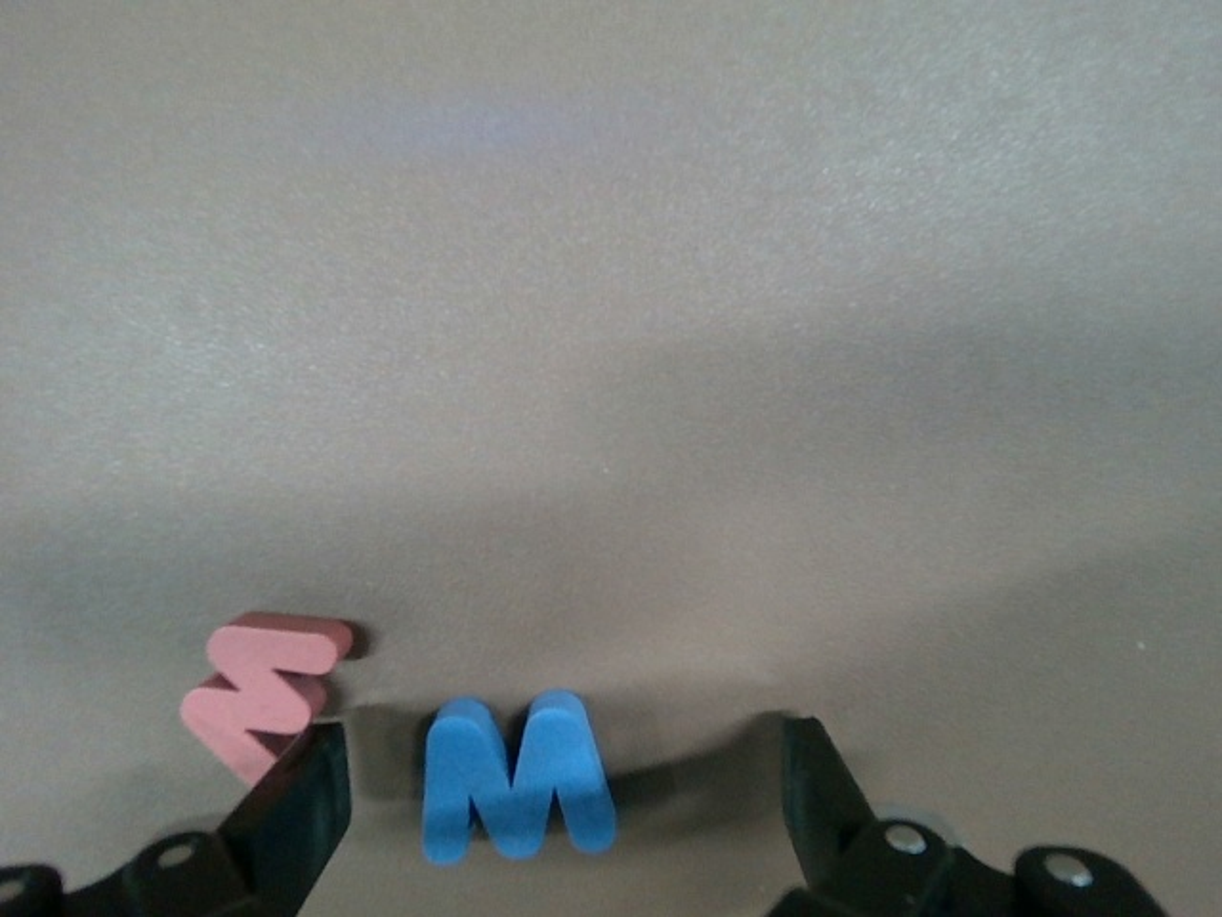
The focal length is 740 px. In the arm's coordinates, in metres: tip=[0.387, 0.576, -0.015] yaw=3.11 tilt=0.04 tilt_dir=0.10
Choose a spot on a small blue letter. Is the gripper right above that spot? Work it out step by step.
Small blue letter: at (464, 746)
Spot straight below the gripper: (566, 730)
Error right in the picture ≈ -0.017 m
Error up in the picture ≈ 0.006 m, ignoring height (the point only appears below the landing spot because of the viewpoint)
Picture right, in the arm's axes = (cos(yaw), sin(yaw)) = (cos(3.11), sin(3.11)) = (-1.000, 0.032)
Picture up, in the arm's axes = (-sin(yaw), cos(yaw)) = (-0.032, -1.000)
Move = error right * picture right + error up * picture up = -0.017 * (-1.000, 0.032) + 0.006 * (-0.032, -1.000) = (0.017, -0.007) m
New position = tip + move = (0.387, 0.576) + (0.017, -0.007) = (0.404, 0.569) m
Distance to move = sqrt(0.017^2 + (-0.007)^2) = 0.018 m
Lined up (within 0.02 m)? 0.018 < 0.02, so yes
